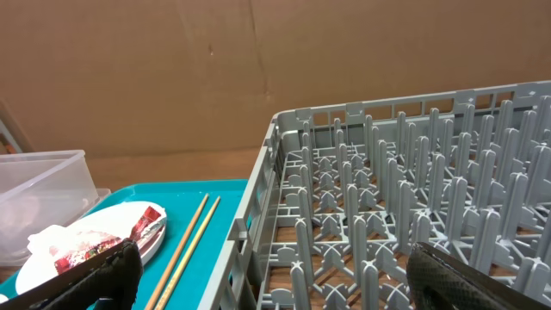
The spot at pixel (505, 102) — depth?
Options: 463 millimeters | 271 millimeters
463 millimeters

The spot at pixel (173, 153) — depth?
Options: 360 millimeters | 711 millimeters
711 millimeters

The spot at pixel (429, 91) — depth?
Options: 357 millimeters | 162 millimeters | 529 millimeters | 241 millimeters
529 millimeters

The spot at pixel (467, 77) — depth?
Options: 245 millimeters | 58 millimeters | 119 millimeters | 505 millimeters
505 millimeters

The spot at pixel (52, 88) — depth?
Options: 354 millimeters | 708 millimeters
708 millimeters

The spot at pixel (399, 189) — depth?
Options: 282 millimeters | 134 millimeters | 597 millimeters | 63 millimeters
282 millimeters

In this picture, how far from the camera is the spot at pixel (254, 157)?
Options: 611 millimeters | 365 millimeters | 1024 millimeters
611 millimeters

